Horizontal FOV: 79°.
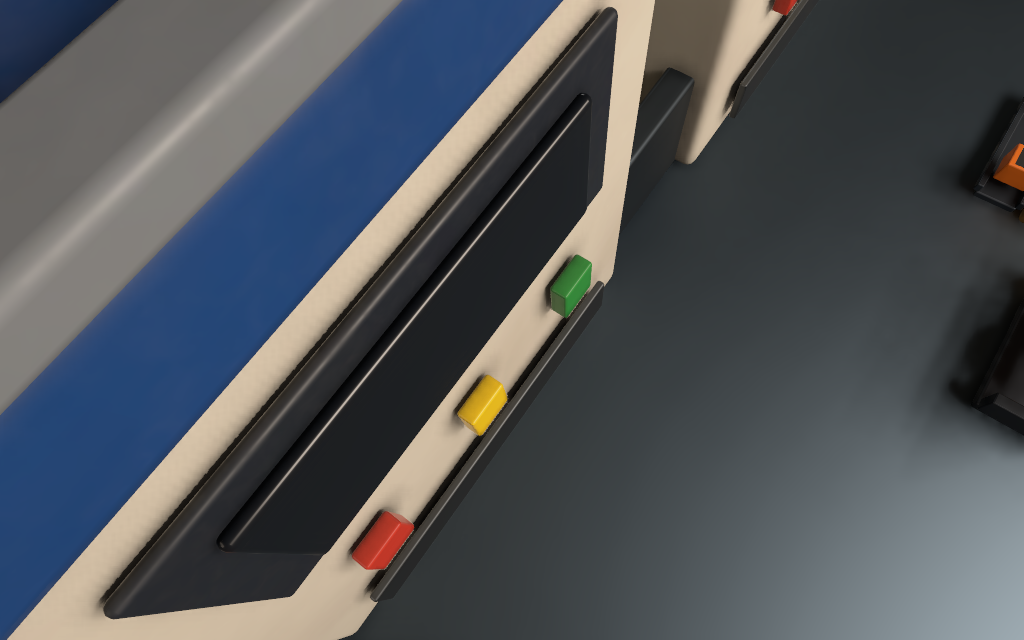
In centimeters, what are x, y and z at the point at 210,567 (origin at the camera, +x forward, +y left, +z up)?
(46.2, 22.5, -18.4)

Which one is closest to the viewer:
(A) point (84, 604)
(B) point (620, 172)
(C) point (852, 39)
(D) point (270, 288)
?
(D) point (270, 288)

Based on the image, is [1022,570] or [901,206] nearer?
[1022,570]

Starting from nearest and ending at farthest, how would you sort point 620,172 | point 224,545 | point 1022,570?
point 224,545 < point 620,172 < point 1022,570

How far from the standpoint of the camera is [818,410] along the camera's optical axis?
3.819 ft

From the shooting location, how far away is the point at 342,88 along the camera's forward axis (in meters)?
0.295

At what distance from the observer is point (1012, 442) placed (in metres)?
1.115

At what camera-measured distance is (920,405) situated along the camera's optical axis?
3.778 feet

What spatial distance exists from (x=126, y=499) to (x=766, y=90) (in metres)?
1.498

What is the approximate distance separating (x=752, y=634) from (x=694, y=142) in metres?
0.932

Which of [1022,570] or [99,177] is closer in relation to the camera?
[99,177]

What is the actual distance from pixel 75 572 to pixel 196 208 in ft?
0.893

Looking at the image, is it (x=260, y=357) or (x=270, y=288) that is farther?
(x=260, y=357)

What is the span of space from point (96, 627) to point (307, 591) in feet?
1.138

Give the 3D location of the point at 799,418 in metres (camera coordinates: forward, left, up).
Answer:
(1.162, -0.538, -0.184)

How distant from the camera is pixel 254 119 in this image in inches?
9.25

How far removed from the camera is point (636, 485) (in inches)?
44.99

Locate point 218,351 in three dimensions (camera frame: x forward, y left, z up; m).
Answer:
(0.322, 0.152, -0.016)

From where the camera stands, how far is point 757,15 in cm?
110.3

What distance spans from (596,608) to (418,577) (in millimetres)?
319

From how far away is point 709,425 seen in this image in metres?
1.171

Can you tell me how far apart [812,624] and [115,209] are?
3.871ft

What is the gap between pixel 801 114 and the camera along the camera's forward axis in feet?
4.604
